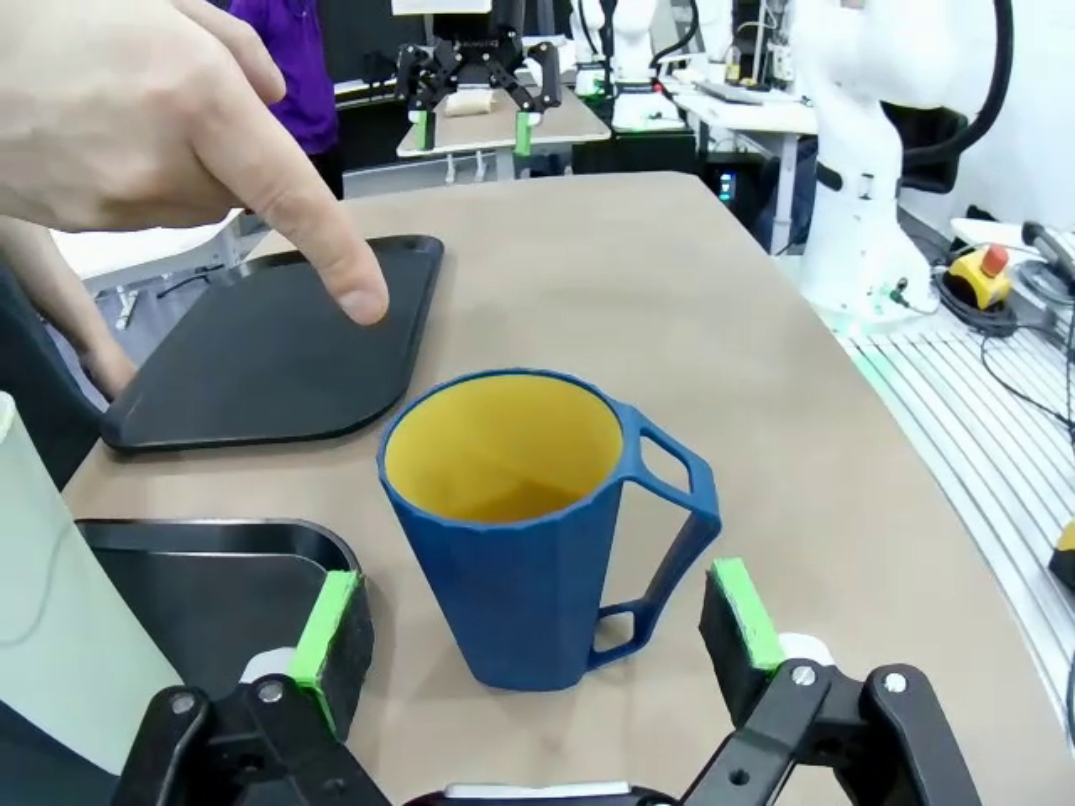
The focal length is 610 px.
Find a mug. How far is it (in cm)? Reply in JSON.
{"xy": [534, 529], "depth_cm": 15.9}
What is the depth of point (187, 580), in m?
0.288
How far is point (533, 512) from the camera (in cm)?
25.0
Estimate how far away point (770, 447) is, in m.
0.348
